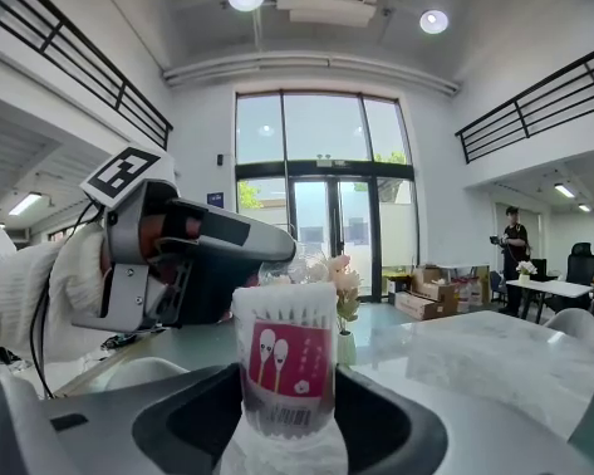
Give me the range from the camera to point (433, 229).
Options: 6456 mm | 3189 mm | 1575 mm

3189 mm

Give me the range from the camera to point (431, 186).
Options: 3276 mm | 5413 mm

3276 mm

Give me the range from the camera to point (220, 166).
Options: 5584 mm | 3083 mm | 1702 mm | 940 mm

3083 mm

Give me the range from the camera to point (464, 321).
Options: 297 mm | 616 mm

616 mm

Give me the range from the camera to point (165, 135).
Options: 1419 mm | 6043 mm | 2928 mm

2928 mm

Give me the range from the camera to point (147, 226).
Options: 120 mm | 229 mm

120 mm

